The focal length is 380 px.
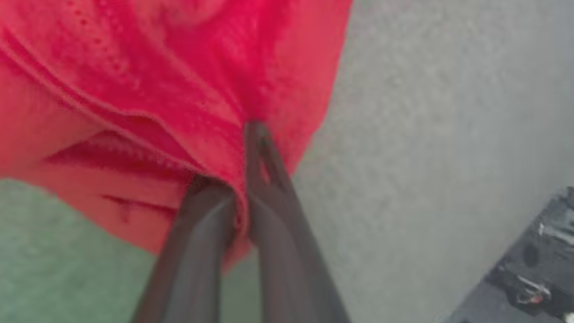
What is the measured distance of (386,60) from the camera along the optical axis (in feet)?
0.388

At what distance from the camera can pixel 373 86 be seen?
118 millimetres

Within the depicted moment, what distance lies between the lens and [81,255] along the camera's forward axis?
8.5cm

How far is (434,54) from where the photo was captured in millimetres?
126

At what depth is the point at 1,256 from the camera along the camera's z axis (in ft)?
0.256

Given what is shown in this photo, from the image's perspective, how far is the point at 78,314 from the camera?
0.283 ft
